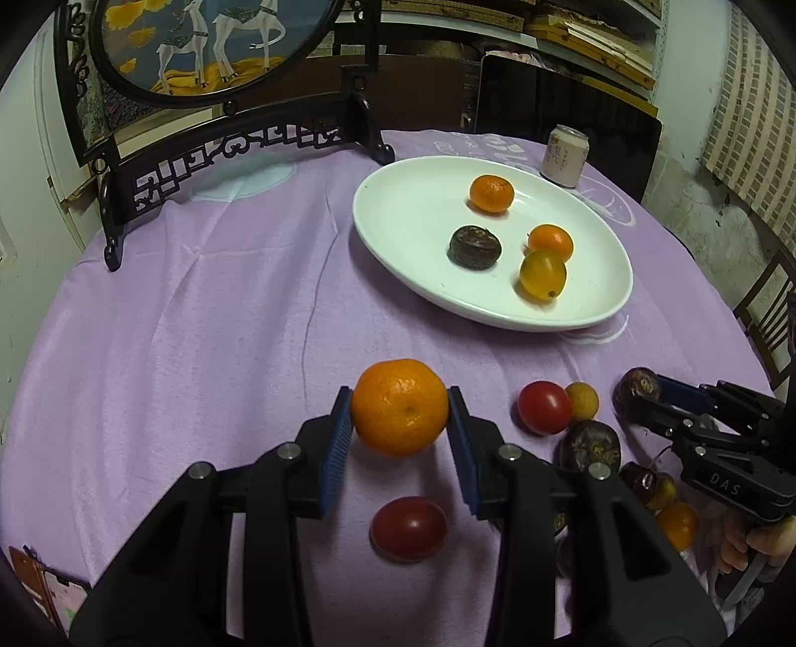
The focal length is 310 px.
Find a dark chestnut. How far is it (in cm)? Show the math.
Pixel: (474, 246)
Edges: (450, 240), (499, 257)
Apparent size = √((499 - 450)² + (257 - 240)²) = 52 px
True size ≈ 4.0 cm
Depth = focal length · true size / apparent size = 310 · 4.0 / 52 = 23.8 cm
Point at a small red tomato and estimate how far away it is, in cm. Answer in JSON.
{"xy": [408, 529], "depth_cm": 9.9}
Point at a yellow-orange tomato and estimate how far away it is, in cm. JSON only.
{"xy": [543, 274], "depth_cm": 19.4}
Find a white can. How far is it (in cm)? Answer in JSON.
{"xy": [564, 155], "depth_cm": 35.9}
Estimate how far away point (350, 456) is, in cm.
14.2
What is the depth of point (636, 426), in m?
0.152
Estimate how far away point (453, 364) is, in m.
0.183
